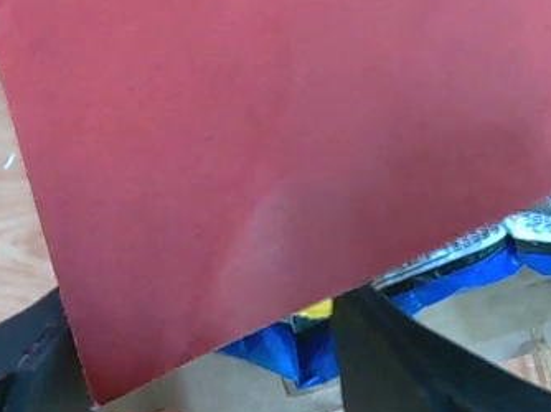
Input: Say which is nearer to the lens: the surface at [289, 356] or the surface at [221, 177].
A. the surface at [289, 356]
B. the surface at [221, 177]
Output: B
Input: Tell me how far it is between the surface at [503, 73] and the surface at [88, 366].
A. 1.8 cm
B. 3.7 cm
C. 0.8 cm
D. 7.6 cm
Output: D
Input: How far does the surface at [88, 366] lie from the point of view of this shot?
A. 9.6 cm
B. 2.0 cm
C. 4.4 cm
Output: A
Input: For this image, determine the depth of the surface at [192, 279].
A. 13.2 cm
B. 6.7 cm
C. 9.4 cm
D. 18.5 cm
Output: C
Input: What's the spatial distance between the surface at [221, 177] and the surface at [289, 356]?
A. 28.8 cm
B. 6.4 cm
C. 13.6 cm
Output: C
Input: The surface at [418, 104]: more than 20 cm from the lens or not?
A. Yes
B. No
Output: B
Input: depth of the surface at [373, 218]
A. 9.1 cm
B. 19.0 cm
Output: A
